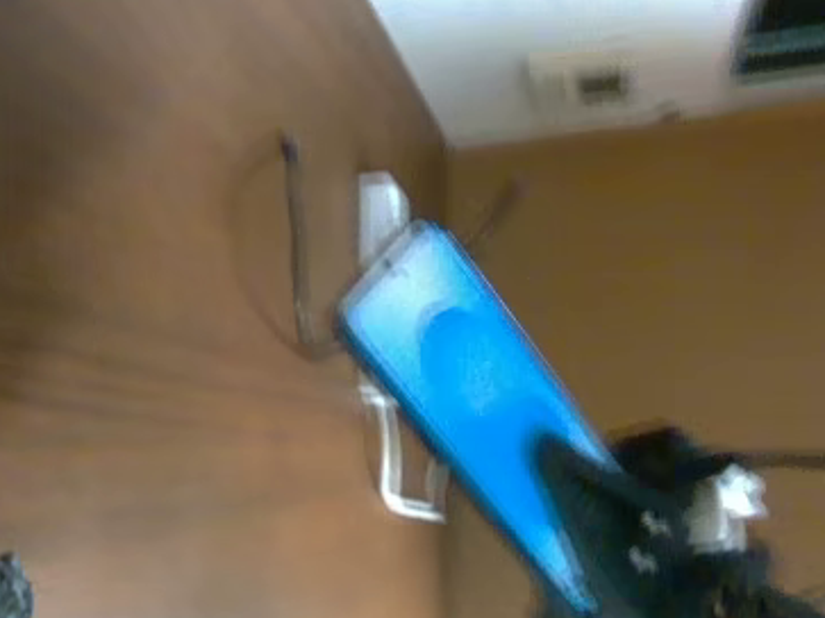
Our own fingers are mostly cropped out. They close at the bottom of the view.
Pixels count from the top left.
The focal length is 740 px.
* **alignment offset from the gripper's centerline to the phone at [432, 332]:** Right by 2 cm; down by 5 cm
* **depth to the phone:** 29 cm
